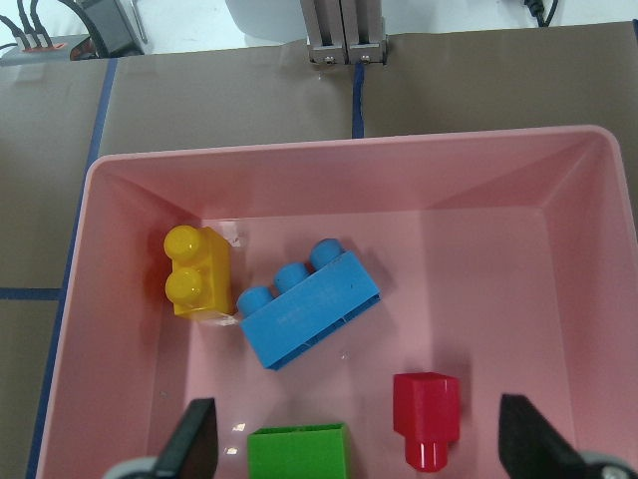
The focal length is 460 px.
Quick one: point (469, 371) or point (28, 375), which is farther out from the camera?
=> point (28, 375)
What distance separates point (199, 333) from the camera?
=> 36.8 cm
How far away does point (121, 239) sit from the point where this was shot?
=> 33.0 cm
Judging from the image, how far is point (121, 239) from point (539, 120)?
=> 33.7 cm
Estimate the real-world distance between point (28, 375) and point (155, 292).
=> 13.1 cm
